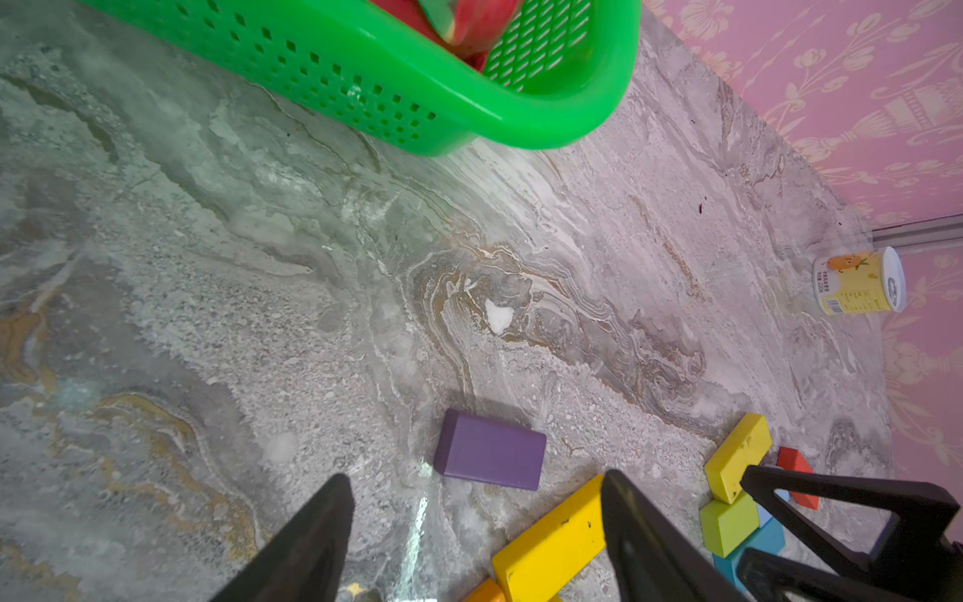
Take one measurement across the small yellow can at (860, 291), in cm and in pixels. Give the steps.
Real size ~ 6.9 cm
Endpoints: (855, 254), (863, 313)
Apparent size = sqrt((863 - 855)**2 + (313 - 254)**2) = 60 px
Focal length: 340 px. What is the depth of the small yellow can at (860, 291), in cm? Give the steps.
Depth = focal length * real size / apparent size = 340 * 6.9 / 60 = 39.1 cm
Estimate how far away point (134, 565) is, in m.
0.122
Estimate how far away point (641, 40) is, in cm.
31.5
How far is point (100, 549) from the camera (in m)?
0.118
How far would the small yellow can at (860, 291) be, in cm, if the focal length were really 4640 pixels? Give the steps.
Depth = focal length * real size / apparent size = 4640 * 6.9 / 60 = 533.6 cm
